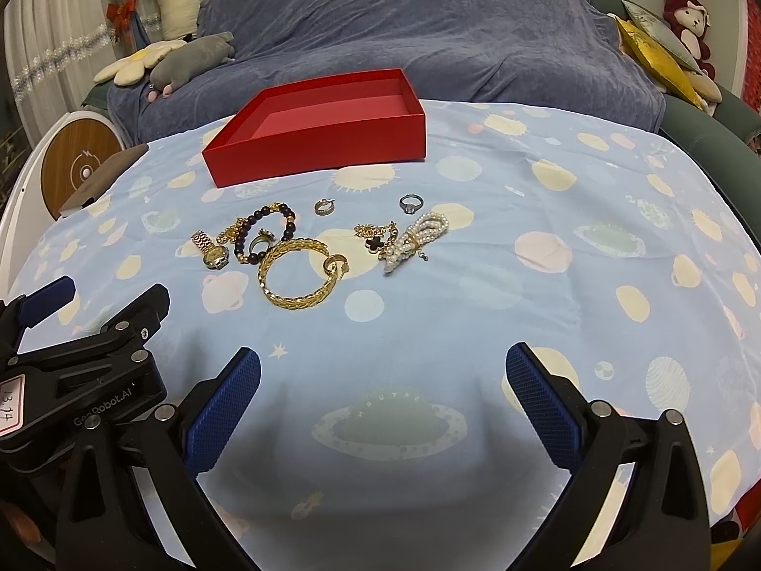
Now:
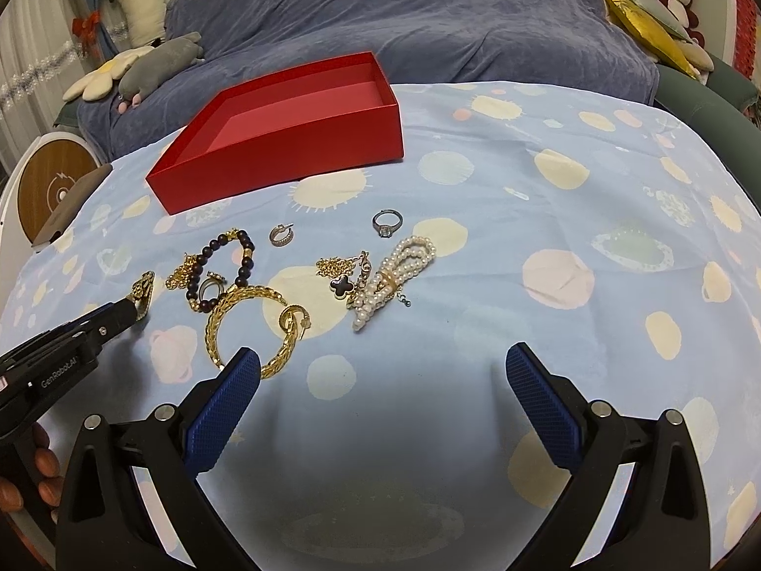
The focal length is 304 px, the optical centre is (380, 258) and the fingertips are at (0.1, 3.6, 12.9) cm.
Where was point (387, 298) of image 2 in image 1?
[410, 252]
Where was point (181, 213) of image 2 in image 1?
[229, 187]
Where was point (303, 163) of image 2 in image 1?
[340, 156]
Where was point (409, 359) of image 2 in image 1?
[426, 295]
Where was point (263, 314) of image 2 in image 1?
[309, 261]
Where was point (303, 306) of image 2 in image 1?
[344, 255]
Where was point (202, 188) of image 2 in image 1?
[250, 168]
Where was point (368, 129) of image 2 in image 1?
[397, 133]
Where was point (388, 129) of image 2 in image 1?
[414, 134]
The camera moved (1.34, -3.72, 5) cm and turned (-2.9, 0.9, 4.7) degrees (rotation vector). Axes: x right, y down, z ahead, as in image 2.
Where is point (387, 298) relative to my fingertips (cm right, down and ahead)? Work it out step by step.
Match in image 1: (410, 252)
Lens distortion: small
With the camera's turn undone = (410, 252) rotated by (2.9, -0.9, -4.7) degrees = (404, 234)
Shift in y = 234 − 298 = -64 px
Pixels from centre = 234 − 258 = -24 px
Depth = (focal length × move down − pixels from centre × move ahead) / shift = (304 × (-3.72) − (-24) × 5) / (-64) = (-1130.88 − (-120)) / (-64) = -1010.88 / (-64) = 15.8 cm
Right of the camera = (x − centre x) × depth / focal length = (387 − 380) × 15.8 / 304 = 0.4 cm
Down from the camera = (y − centre y) × depth / focal length = (298 − 258) × 15.8 / 304 = 2.1 cm
From the fingertips = (right, down, depth) − fingertips = (0.4, 2.1, 15.8) − (0.1, 3.6, 12.9) = (0.3, -1.5, 2.9) cm
Would the fingertips close on that exact spot? no
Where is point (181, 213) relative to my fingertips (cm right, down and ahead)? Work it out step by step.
Match in image 1: (229, 187)
Lens distortion: too large to triangulate
Depth ≈ 24.8 cm
Right of the camera ≈ -19.5 cm
Down from the camera ≈ -4.3 cm
From the fingertips = (right, down, depth) − fingertips = (-19.5, -4.3, 24.8) − (0.1, 3.6, 12.9) = (-19.6, -7.9, 11.9) cm
Would the fingertips close on that exact spot? no
